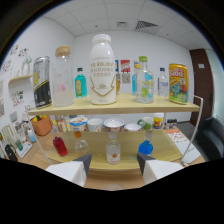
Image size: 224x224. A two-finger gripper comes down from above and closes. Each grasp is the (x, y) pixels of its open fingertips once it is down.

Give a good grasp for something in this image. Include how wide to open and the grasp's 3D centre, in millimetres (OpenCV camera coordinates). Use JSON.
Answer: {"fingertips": [[102, 142], [124, 144]], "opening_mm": 54, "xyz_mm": [2, 75, 204]}

